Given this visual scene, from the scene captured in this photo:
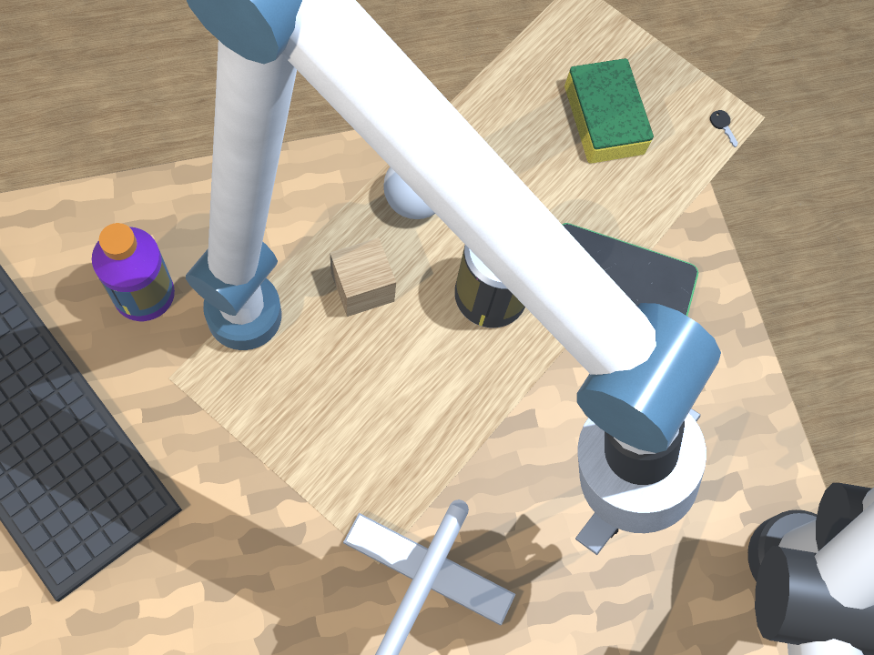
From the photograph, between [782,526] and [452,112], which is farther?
[782,526]

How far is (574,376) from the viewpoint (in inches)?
40.52

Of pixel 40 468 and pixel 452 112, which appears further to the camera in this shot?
pixel 40 468

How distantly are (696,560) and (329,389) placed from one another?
0.383 m

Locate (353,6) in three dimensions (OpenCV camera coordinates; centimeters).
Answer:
(-3.8, -14.8, 48.1)

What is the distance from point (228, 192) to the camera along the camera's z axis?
0.694 metres

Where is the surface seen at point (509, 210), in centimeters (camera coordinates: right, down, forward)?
(3.5, -5.7, 50.7)

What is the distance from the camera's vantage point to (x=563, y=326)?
1.745 feet

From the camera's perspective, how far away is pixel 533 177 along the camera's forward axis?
110.3cm

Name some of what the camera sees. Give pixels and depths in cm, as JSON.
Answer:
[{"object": "key", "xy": [723, 124], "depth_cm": 114.0}, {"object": "bottle", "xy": [133, 272], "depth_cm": 92.9}]

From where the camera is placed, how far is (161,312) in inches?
39.97

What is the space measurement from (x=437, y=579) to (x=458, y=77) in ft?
4.695

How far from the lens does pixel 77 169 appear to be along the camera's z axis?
2.021 m

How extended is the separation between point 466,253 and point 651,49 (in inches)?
15.55

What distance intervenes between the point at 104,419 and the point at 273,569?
21.0 cm

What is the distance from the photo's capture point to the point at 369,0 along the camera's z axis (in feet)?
7.248

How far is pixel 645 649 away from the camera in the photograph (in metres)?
0.942

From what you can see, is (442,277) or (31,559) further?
(442,277)
